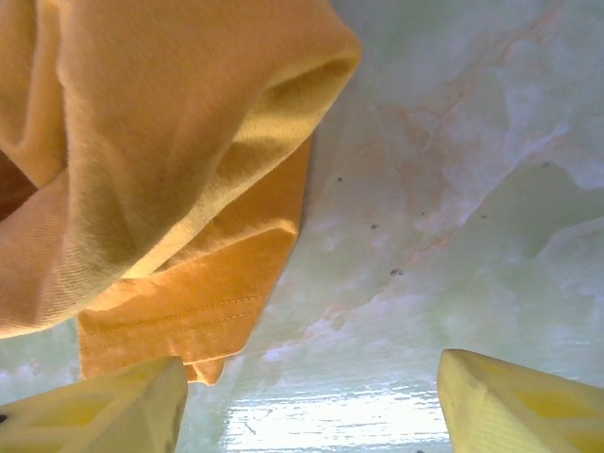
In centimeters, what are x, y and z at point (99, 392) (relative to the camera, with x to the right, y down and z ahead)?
(-4.1, 3.3, 7.3)

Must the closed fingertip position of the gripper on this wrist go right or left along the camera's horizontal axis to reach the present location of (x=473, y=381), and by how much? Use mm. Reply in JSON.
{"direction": "right", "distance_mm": 33}

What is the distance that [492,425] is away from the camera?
2.69 inches

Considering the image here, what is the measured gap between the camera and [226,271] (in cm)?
15.7

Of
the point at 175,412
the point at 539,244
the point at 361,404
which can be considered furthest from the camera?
the point at 361,404

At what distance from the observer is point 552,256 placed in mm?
124

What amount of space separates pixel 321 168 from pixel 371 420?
0.10 meters

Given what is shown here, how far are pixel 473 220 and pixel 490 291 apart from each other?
26 mm

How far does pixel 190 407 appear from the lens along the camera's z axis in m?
0.17

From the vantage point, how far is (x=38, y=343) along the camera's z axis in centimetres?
19.8

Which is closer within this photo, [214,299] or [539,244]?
[539,244]

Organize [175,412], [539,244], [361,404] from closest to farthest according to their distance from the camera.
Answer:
[175,412]
[539,244]
[361,404]

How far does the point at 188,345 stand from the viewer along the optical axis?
165mm

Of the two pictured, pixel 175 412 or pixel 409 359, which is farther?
pixel 409 359

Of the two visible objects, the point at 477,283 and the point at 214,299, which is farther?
the point at 214,299

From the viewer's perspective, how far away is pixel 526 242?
12.6cm

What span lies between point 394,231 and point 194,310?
9.4cm

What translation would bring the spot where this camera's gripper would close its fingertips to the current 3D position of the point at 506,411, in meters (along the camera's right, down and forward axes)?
(0.033, -0.004, -0.030)

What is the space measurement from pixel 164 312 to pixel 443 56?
0.16 m

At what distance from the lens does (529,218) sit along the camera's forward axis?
0.409ft

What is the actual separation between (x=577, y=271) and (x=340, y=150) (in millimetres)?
92

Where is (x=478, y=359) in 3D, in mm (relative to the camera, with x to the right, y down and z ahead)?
(40, 30, 84)

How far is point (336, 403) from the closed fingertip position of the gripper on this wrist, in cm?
6.9

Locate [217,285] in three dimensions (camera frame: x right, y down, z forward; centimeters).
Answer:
(-3.8, 2.5, 15.9)

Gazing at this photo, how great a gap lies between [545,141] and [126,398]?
140mm

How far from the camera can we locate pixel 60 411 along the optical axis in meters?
0.07

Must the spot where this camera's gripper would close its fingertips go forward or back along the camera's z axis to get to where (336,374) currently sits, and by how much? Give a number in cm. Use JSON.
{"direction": "forward", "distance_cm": 5.7}
